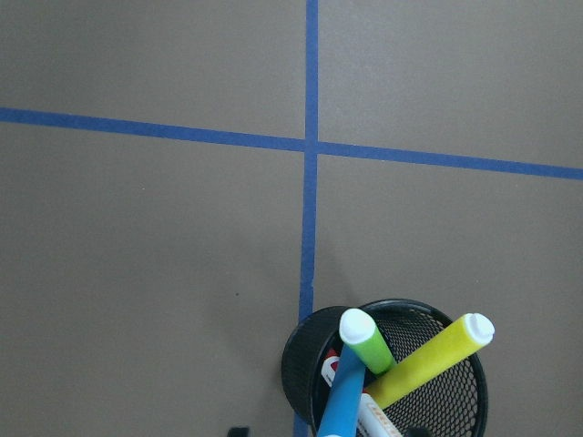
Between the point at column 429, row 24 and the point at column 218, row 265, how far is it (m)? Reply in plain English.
The straight-line distance between the point at column 218, row 265 and the point at column 429, row 24 is 0.27 metres.
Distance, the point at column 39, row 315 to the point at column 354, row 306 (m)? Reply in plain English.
A straight line from the point at column 39, row 315 to the point at column 354, row 306 would be 0.21 metres long.
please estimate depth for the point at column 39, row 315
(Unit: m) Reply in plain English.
The point at column 39, row 315 lies at roughly 0.27 metres from the camera.
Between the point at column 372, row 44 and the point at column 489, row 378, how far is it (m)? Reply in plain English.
The vector from the point at column 489, row 378 to the point at column 372, row 44 has a length of 0.28 metres.
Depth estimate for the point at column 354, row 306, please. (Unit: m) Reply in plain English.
In camera coordinates, the point at column 354, row 306 has a depth of 0.30 metres.
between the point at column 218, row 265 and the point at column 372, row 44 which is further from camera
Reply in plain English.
Of the point at column 218, row 265 and the point at column 372, row 44, the one with the larger depth is the point at column 372, row 44.
